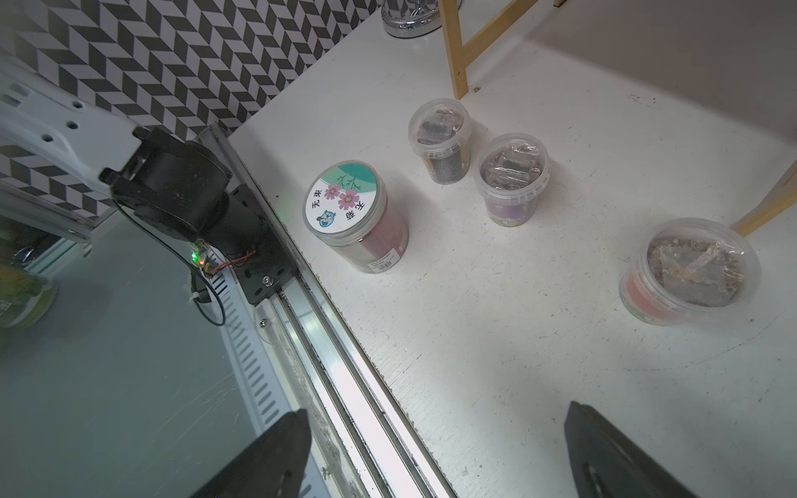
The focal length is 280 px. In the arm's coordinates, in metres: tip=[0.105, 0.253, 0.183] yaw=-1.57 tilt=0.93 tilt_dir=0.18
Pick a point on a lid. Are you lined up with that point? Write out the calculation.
Lid: pixel (344, 199)
Where the gripper would land if lowered straight down: (467, 410)
Gap right in the image ≈ -0.092 m
Gap up in the image ≈ 0.160 m
Image right, in the arm's axes = (cos(yaw), sin(yaw)) = (cos(-1.57), sin(-1.57)) = (0.001, -1.000)
Image up, in the arm's axes = (-sin(yaw), cos(yaw)) = (1.000, 0.001)
Move = gap right × image right + gap up × image up = -0.092 × (0.001, -1.000) + 0.160 × (1.000, 0.001) = (0.160, 0.092) m
New position = tip + move = (0.105, 0.253) + (0.160, 0.092) = (0.265, 0.345) m
Length of the move = √(0.160² + 0.092²) = 0.185 m
Lined up (within 0.02 m)? 0.185 ≥ 0.02, so no
